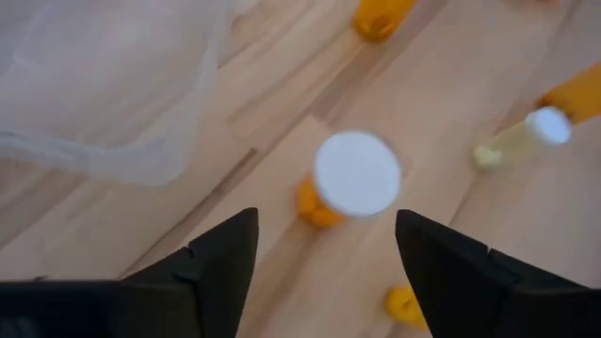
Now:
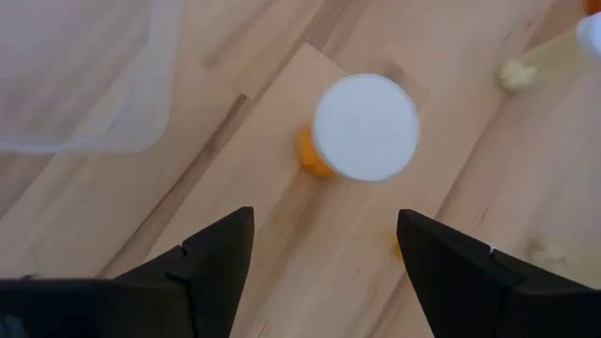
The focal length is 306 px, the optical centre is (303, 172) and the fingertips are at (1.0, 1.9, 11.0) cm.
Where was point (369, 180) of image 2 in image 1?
[362, 215]
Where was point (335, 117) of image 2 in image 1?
[333, 161]
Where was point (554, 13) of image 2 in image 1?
[514, 113]
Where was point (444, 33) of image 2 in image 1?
[426, 117]
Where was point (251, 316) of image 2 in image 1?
out of view
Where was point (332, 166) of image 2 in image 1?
[330, 202]
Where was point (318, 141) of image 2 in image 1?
[319, 182]
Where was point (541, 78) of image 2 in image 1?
[507, 160]
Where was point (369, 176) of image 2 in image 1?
[362, 209]
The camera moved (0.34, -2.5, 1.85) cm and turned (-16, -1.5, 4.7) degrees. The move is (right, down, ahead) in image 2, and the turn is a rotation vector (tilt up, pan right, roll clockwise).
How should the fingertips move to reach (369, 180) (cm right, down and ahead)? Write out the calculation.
Match in image 1: (362, 215)
Lens distortion: small
Corrected for the turn = (362, 215) rotated by (16, 1.5, -4.7) degrees = (370, 124)
Shift in y = 124 - 180 = -56 px
Pixels from centre = 124 - 172 = -48 px
Depth = (focal length · move down - pixels from centre · move ahead) / shift = (306 · (-2.5) - (-48) · 1.85) / (-56) = (-765 - (-88.8)) / (-56) = -676.2 / (-56) = 12.1 cm
Right of the camera = (x - centre x) · depth / focal length = (369 - 303) · 12.1 / 306 = 2.6 cm
Down from the camera = (y - centre y) · depth / focal length = (180 - 172) · 12.1 / 306 = 0.3 cm
From the fingertips = (right, down, depth) - fingertips = (2.6, 0.3, 12.1) - (1.0, 1.9, 11.0) = (1.6, -1.6, 1.1) cm
Is that point where the fingertips would close? no
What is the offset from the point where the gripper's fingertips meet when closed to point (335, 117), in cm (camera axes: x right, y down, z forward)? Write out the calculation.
Match in image 1: (333, 161)
Lens distortion: small
Corrected for the turn = (333, 161) rotated by (16, 1.5, -4.7) degrees = (338, 69)
Shift in y = 69 - 117 = -48 px
Pixels from centre = 69 - 172 = -103 px
Depth = (focal length · move down - pixels from centre · move ahead) / shift = (306 · (-2.5) - (-103) · 1.85) / (-48) = (-765 - (-190.55)) / (-48) = -574.45 / (-48) = 12.0 cm
Right of the camera = (x - centre x) · depth / focal length = (335 - 303) · 12.0 / 306 = 1.3 cm
Down from the camera = (y - centre y) · depth / focal length = (117 - 172) · 12.0 / 306 = -2.2 cm
From the fingertips = (right, down, depth) - fingertips = (1.3, -2.2, 12.0) - (1.0, 1.9, 11.0) = (0.3, -4.1, 1.0) cm
Is that point where the fingertips would close? no
